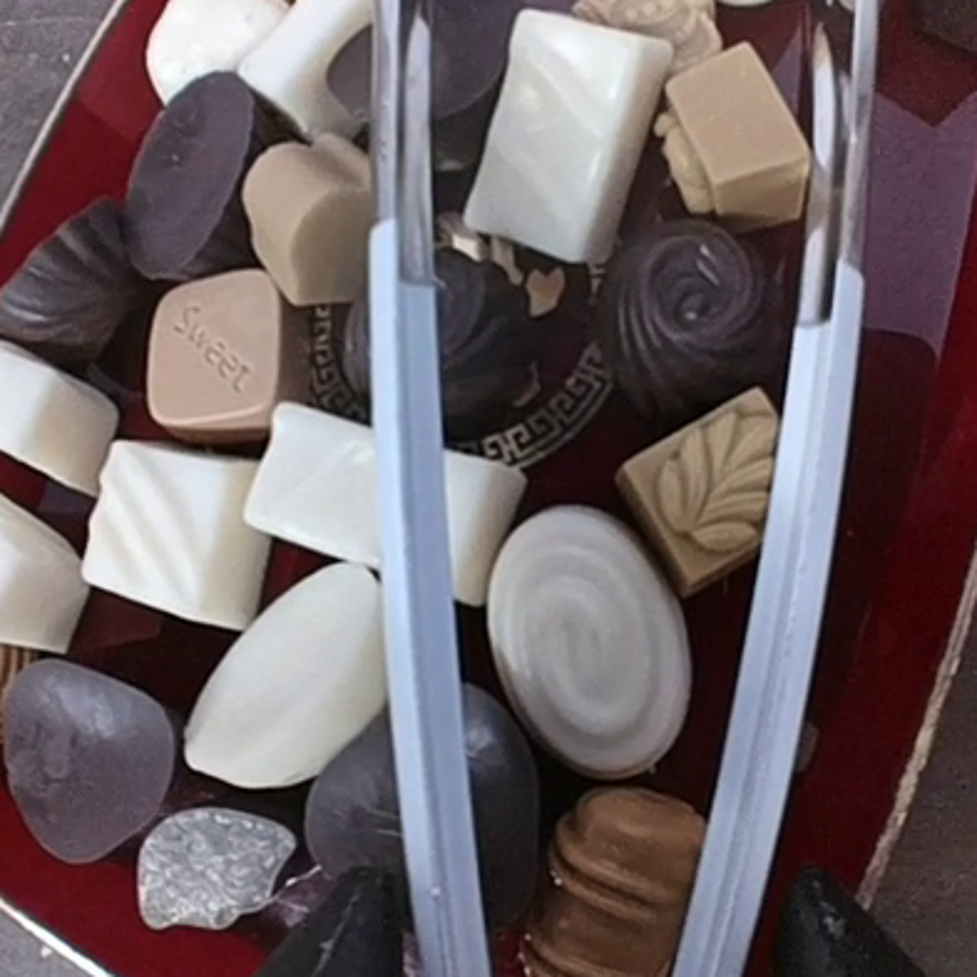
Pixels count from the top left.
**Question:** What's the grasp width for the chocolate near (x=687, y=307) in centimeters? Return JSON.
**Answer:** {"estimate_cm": 2.4}

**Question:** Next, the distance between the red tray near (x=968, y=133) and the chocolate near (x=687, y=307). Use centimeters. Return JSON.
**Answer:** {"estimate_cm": 6.7}

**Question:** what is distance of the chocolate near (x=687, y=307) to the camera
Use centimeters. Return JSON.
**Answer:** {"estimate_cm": 10.8}

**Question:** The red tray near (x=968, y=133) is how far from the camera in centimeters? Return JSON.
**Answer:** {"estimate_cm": 12.7}

